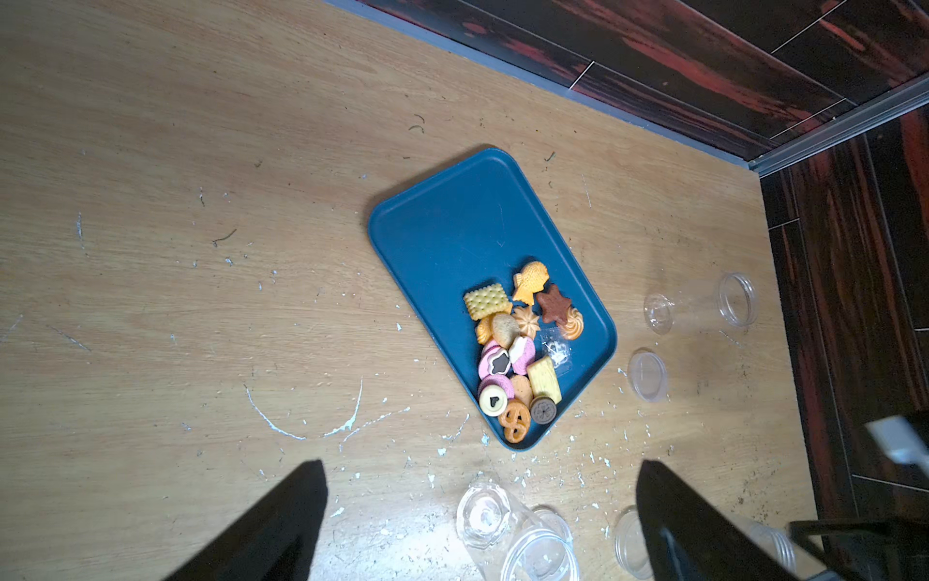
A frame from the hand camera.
**Question:** am i left of the blue tray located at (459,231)
**Answer:** Nope.

**Question:** Question for the scene: gripper goes 23 centimetres ahead in its facing direction — is the blue tray still beyond it?
**Answer:** Yep.

